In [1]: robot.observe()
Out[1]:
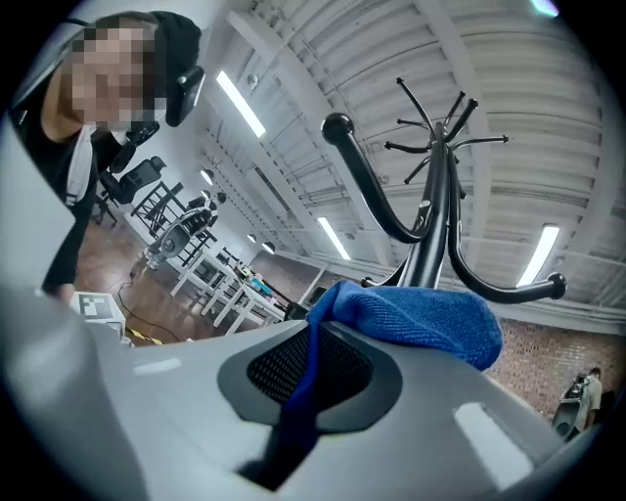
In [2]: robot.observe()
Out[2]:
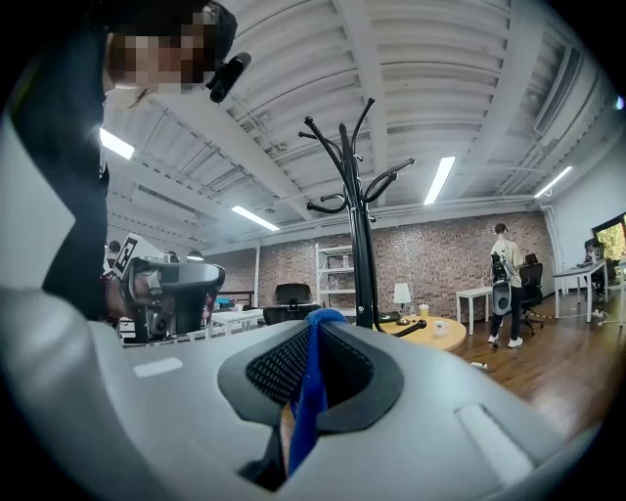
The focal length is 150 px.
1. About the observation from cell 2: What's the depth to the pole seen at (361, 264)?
0.37 metres
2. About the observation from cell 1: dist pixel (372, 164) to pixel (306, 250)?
3.83 metres
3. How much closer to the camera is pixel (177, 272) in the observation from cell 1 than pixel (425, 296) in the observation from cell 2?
0.45 metres
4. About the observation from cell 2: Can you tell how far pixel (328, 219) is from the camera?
3.31 metres
